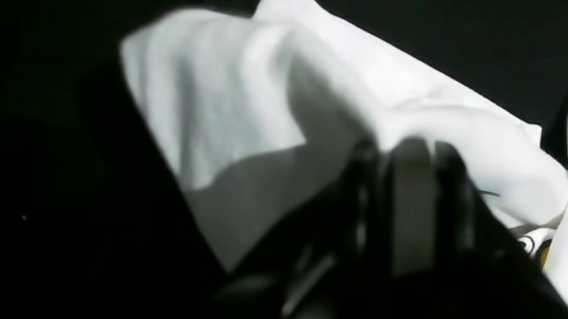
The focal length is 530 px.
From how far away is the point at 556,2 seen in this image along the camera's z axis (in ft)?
0.999

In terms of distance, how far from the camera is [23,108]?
255 mm

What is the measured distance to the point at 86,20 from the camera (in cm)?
27.4

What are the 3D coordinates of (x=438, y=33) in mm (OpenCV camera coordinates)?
(85, -70, 287)

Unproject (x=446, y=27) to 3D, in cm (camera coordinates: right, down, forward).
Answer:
(9.1, -7.4, 29.0)

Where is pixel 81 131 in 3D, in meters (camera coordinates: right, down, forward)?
(-0.084, -0.011, 0.252)

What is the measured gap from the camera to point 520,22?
29.6cm

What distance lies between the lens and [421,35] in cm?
28.6

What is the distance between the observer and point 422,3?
294 millimetres

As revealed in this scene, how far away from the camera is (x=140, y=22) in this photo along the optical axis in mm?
275

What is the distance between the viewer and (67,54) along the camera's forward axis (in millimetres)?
266

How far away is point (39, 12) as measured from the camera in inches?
10.77
